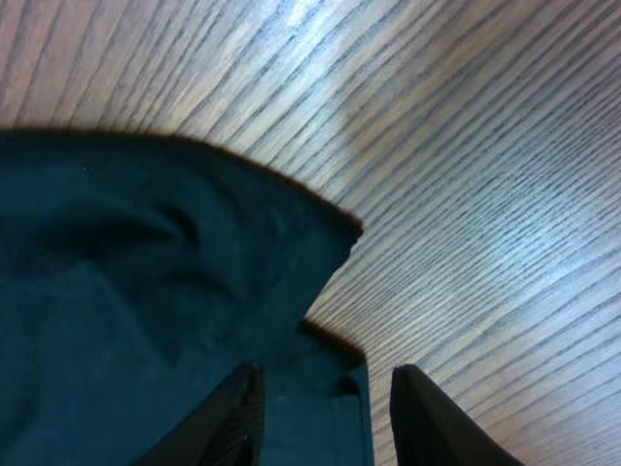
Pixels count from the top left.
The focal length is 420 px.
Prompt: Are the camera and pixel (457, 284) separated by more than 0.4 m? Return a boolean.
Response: False

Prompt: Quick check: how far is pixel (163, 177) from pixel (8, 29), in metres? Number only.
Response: 0.081

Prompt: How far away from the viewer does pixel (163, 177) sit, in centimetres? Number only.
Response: 18.5

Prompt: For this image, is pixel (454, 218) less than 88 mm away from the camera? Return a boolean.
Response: False

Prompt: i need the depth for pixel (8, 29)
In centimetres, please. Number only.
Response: 16.8

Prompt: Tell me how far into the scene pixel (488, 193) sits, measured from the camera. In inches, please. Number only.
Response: 6.6

